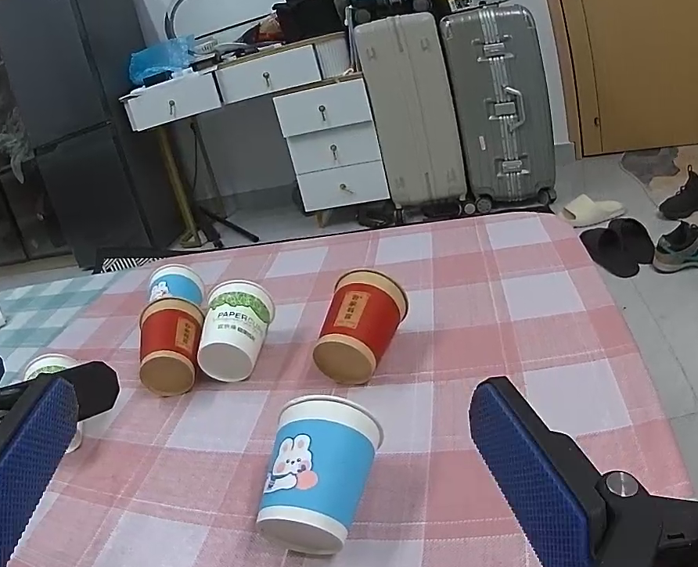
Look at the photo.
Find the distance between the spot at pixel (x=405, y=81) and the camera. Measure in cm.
I'd say 159.6 cm.
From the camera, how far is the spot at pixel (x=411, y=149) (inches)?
Approximately 68.0 in.
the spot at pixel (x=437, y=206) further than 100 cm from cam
yes
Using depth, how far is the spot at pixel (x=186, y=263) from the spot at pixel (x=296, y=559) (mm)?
Around 567 mm, point to point.
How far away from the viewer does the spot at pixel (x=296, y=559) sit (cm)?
Estimated at 26.7 cm.
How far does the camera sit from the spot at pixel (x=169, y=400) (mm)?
Roughly 434 mm from the viewpoint.
